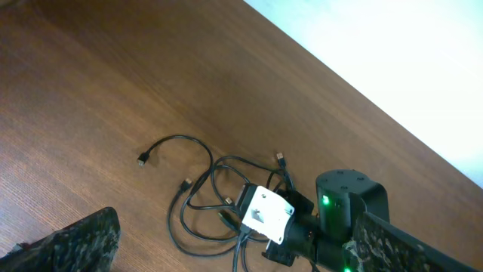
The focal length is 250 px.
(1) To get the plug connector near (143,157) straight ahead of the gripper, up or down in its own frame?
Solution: down
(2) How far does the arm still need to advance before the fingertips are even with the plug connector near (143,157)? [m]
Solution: 0.332
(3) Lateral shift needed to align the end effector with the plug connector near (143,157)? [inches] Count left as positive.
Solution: 7.4
